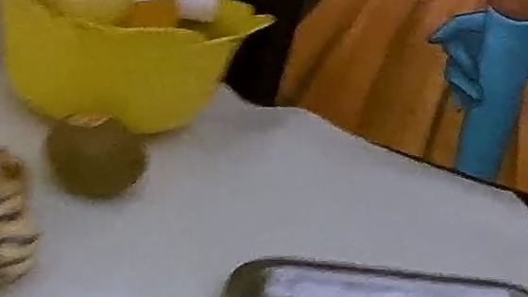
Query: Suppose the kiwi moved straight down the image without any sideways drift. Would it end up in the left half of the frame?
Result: yes
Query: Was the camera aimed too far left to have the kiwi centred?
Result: no
